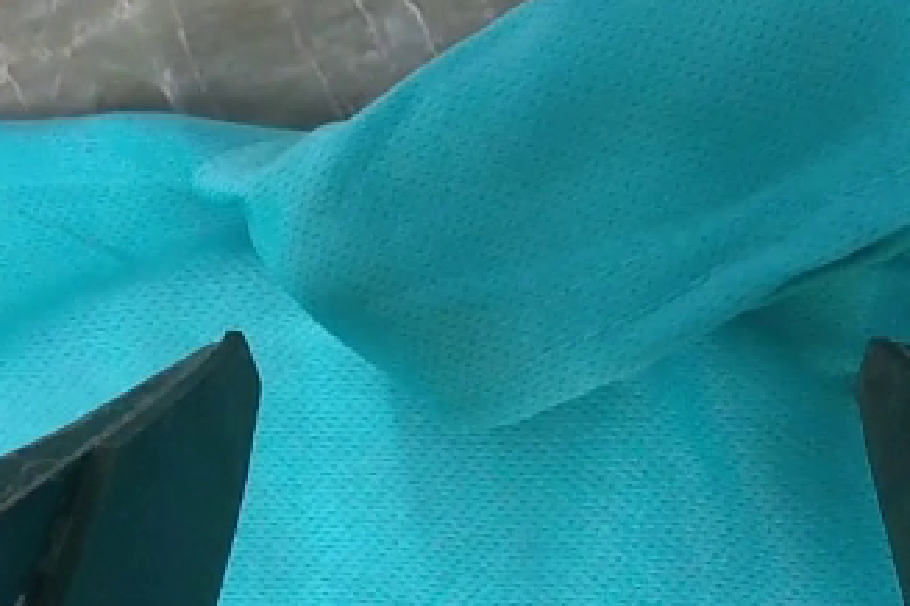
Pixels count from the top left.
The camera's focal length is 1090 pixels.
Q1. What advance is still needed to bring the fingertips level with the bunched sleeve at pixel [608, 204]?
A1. 2.5 centimeters

